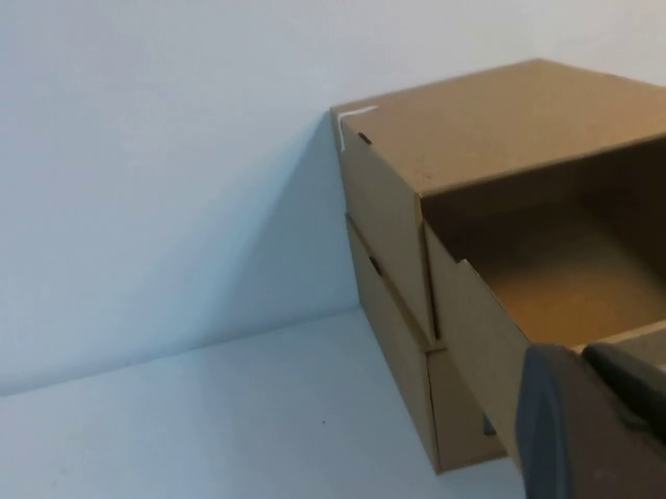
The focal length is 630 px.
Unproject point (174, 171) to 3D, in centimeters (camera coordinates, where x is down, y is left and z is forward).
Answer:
(-9.7, 16.9, 70.5)

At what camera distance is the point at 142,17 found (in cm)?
63.1

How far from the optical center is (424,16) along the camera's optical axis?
0.687 m

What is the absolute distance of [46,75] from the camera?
636 millimetres

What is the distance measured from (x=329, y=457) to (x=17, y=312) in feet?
1.318

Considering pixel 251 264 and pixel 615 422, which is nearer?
pixel 615 422

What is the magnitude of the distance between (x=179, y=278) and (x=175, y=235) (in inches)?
2.18

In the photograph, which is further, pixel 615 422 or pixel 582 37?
pixel 582 37

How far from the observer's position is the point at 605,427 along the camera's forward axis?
8.5cm

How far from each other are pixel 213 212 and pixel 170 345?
0.604 feet

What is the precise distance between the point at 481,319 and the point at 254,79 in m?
0.409

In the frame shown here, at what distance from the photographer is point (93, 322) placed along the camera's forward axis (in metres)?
0.757

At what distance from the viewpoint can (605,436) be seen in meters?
0.083

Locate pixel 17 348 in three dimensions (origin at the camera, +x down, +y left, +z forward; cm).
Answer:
(10.7, 36.4, 74.9)

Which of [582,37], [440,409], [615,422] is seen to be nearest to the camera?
[615,422]

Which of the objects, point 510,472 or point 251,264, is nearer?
point 510,472

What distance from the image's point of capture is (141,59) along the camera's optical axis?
64.8 centimetres

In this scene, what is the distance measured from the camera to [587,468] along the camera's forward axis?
0.247 feet

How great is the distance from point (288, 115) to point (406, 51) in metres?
0.148

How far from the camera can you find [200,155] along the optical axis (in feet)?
2.308

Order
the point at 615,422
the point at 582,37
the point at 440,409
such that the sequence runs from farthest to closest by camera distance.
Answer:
the point at 582,37, the point at 440,409, the point at 615,422

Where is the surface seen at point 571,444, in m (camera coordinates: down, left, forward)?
(0.024, -0.031, 0.081)

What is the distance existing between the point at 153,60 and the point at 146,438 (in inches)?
15.52
